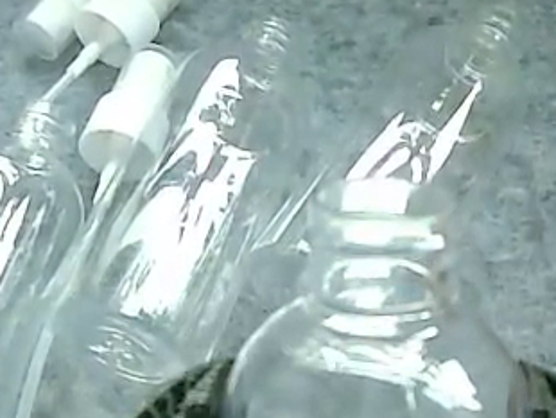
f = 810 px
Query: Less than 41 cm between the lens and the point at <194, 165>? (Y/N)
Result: Y
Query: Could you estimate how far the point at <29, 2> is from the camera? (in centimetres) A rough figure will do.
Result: The range from the camera to the point at <29, 2> is 30 cm.
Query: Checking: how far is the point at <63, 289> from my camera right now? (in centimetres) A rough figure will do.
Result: The depth of the point at <63, 289> is 23 cm.
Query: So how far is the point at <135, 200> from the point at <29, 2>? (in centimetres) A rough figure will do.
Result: Straight-line distance, the point at <135, 200> to the point at <29, 2>: 10 cm.
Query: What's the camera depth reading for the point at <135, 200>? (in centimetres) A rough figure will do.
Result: Measured from the camera, the point at <135, 200> is 24 cm away.
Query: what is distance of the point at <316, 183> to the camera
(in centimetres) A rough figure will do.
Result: Measured from the camera, the point at <316, 183> is 24 cm away.
